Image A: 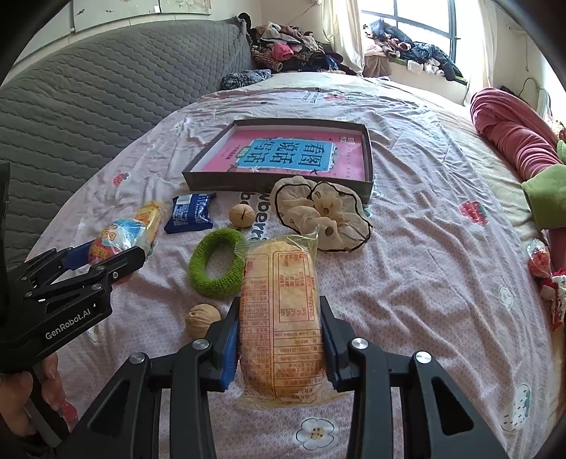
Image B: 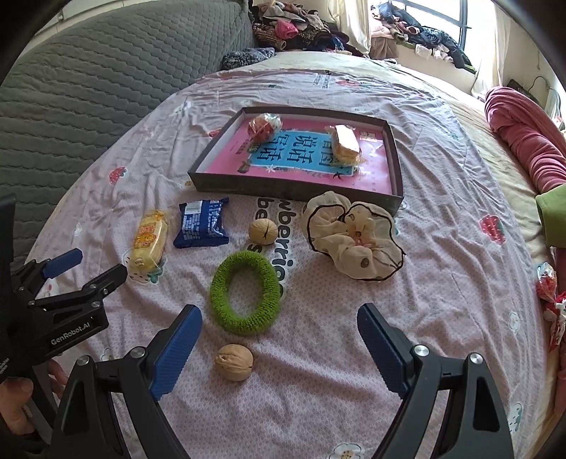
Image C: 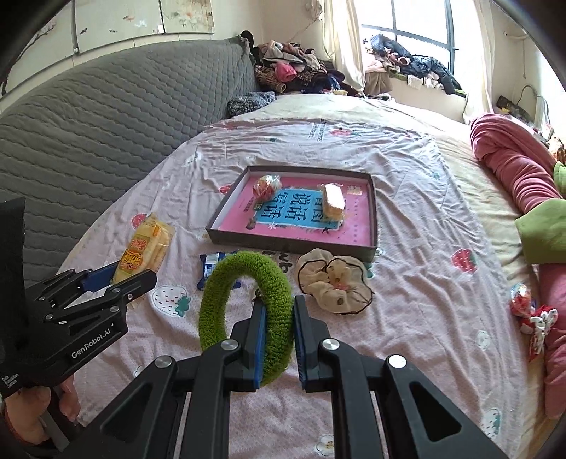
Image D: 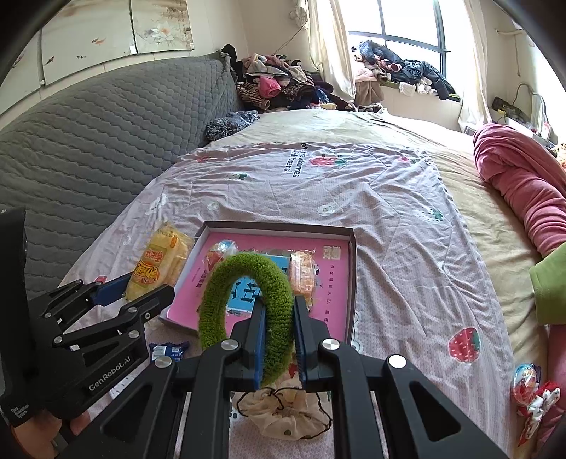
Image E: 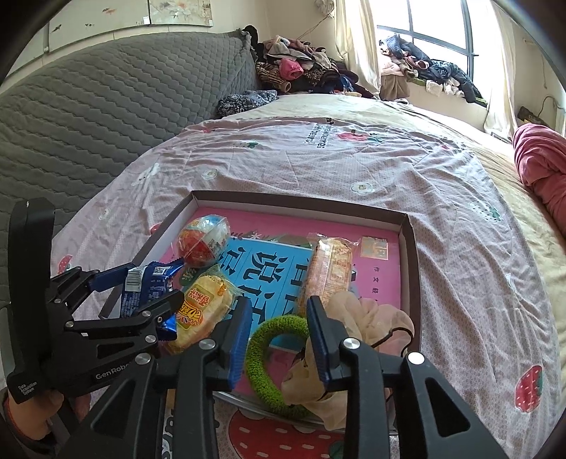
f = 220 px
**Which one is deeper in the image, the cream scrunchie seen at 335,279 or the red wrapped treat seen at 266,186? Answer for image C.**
the red wrapped treat

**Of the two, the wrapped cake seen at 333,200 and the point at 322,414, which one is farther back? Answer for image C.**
the wrapped cake seen at 333,200

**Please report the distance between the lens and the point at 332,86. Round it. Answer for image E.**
about 127 cm

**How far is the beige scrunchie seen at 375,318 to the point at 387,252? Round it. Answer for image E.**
about 13 cm

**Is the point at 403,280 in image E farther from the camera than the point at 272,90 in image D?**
no

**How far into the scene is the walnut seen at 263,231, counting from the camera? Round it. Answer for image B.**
about 23 cm

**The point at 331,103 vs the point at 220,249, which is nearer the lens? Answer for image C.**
the point at 220,249

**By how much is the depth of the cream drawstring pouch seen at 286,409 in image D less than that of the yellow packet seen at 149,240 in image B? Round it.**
4 cm

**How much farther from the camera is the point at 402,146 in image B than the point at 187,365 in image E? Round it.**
27 cm

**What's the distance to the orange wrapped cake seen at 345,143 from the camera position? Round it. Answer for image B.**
about 30 cm

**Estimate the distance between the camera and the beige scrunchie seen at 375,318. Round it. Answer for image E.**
about 11 cm

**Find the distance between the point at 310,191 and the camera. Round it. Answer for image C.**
about 47 cm

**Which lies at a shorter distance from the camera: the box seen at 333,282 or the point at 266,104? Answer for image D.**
the box seen at 333,282

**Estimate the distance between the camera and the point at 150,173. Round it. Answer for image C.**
about 63 cm

